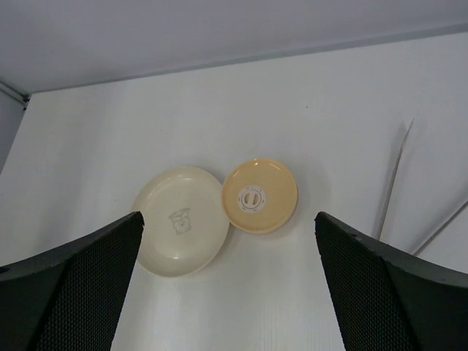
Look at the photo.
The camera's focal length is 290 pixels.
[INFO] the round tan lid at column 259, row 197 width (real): 4 inches.
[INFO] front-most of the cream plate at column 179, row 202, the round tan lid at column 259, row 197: The round tan lid.
